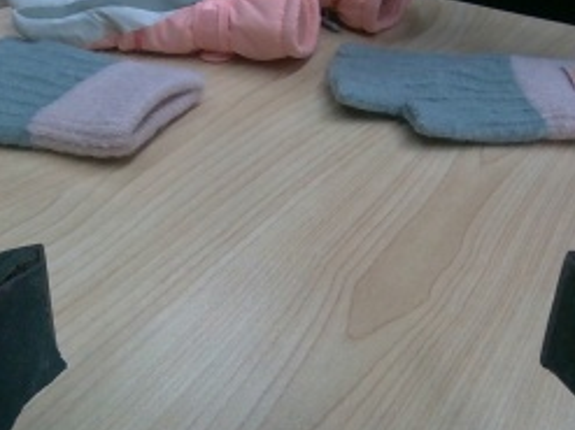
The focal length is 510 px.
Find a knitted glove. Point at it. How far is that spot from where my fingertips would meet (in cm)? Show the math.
Where the fingertips would meet: pixel (294, 282), depth ≈ 11.4 cm
Knitted glove: pixel (215, 12), depth ≈ 29.0 cm
Ahead = object depth - fingertip depth = 29.0 - 11.4 = 17.6 cm
Right of the fingertips ≈ -3.0 cm
Down from the fingertips ≈ -14.4 cm
Straight-line distance = √(ahead² + right² + down²) = √(17.6² + (-3.0)² + (-14.4)²) = 22.9 cm
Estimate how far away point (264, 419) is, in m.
0.136
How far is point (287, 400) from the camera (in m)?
0.141
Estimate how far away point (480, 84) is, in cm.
27.5
